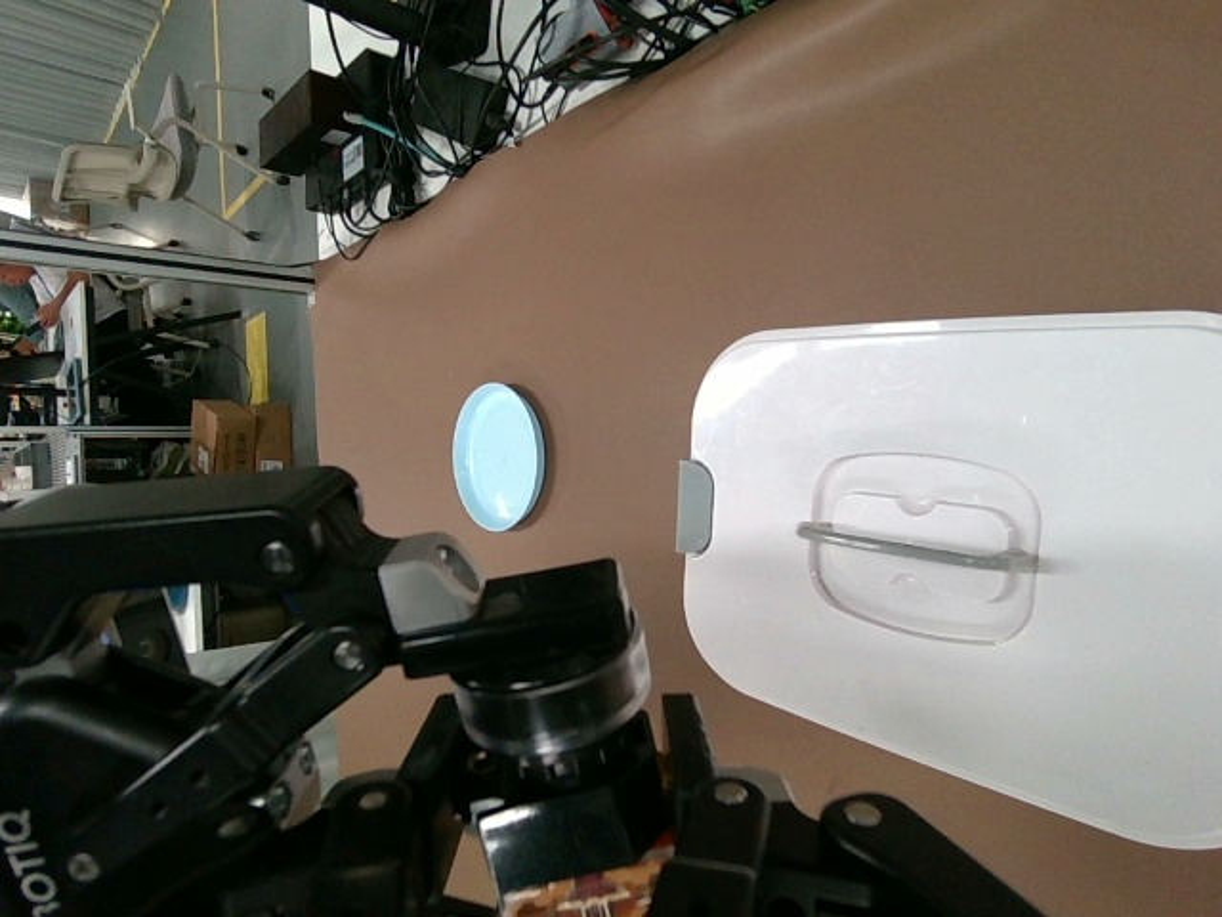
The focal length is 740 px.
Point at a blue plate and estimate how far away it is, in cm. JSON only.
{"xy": [499, 434], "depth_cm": 91.9}
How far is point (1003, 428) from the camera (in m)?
0.364
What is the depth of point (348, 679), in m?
0.123
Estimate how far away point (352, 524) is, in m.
0.135
